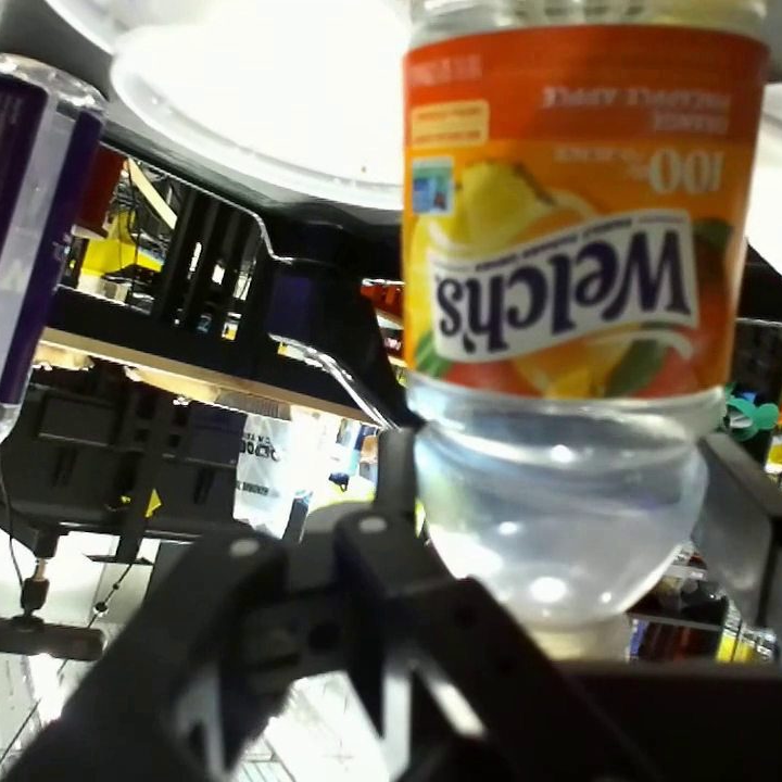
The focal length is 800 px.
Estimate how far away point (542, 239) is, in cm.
12.6
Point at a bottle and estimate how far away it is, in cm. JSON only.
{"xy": [583, 99], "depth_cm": 11.9}
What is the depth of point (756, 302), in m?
0.321
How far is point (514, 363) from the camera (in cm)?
13.3
